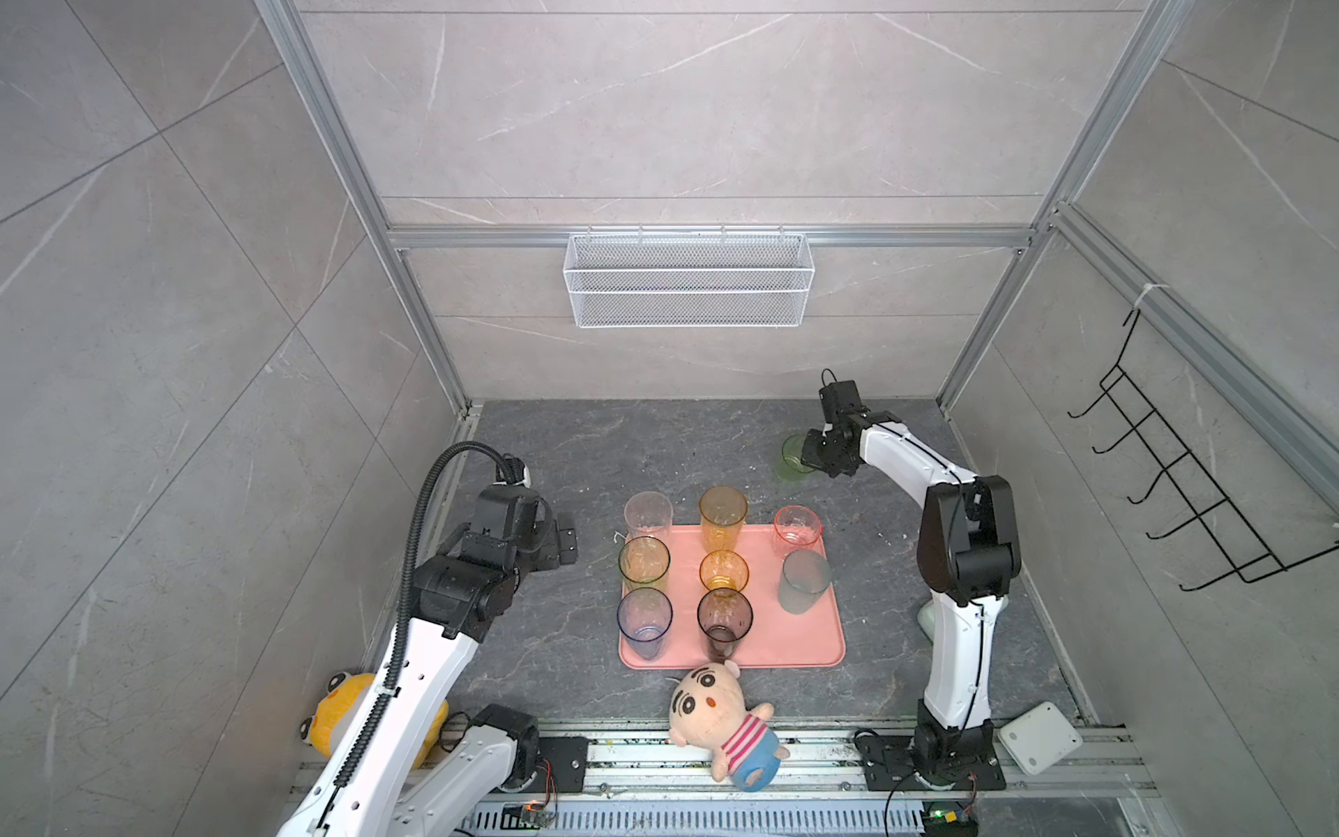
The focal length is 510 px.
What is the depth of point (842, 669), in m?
0.84
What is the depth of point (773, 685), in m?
0.83
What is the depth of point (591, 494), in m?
1.07
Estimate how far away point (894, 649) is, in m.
0.86
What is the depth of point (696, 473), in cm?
110.3
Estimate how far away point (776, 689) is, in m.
0.82
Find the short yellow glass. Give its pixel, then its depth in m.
(720, 568), 0.910 m
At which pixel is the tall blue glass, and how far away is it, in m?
(646, 617), 0.853 m
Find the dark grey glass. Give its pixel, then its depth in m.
(723, 626), 0.868 m
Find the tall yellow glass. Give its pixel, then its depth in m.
(727, 508), 0.874 m
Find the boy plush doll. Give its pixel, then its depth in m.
(709, 698), 0.727 m
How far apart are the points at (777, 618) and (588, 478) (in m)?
0.48
